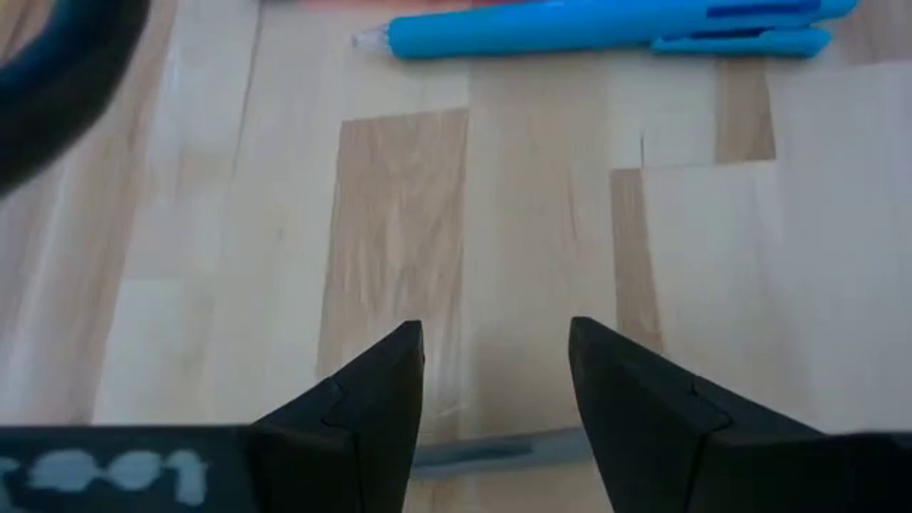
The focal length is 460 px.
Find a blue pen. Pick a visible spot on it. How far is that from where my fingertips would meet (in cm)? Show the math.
Where the fingertips would meet: pixel (502, 342), depth ≈ 11.0 cm
Blue pen: pixel (723, 27), depth ≈ 12.7 cm
Forward = object depth - fingertip depth = 12.7 - 11.0 = 1.7 cm
Right of the fingertips ≈ 6.4 cm
Down from the fingertips ≈ -8.4 cm
Straight-line distance = √(forward² + right² + down²) = √(1.7² + 6.4² + (-8.4)²) = 10.7 cm
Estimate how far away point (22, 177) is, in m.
0.200
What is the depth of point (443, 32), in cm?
14.9
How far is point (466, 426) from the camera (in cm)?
12.9
